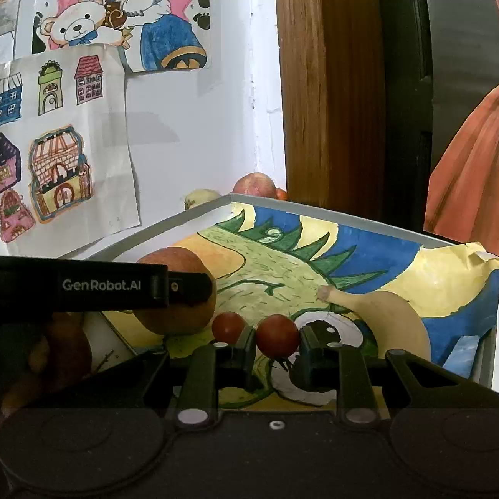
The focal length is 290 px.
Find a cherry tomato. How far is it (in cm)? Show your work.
Location: (277, 335)
Edge pixels: (274, 314), (280, 359)
Span in pixels = sqrt((280 - 274)^2 + (359 - 314)^2) = 45 px
Physical span: about 2.0 cm
Distance = focal length * physical span / span in pixels = 290 * 2.0 / 45 = 12.9 cm
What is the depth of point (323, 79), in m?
0.335
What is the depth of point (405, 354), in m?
0.084
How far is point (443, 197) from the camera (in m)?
0.490
